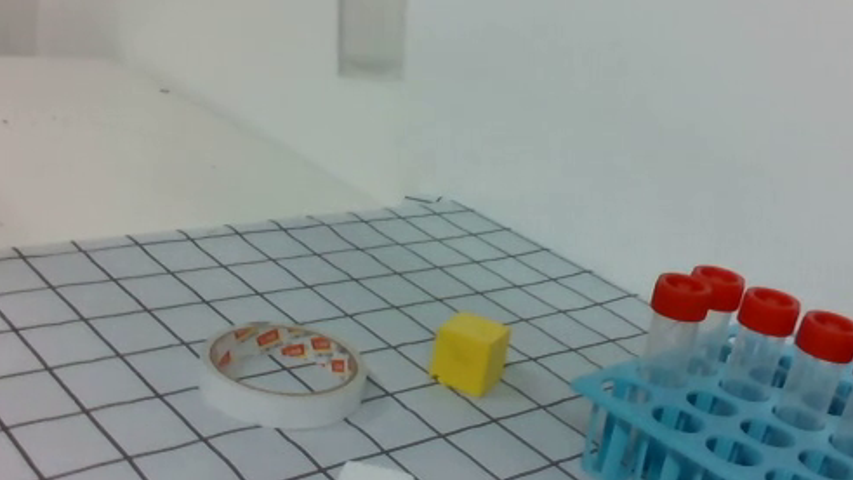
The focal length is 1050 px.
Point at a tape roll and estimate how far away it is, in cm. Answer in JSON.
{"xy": [275, 409], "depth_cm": 54.5}
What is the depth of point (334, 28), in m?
1.052
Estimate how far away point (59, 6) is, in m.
1.462
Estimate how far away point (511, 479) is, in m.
0.545
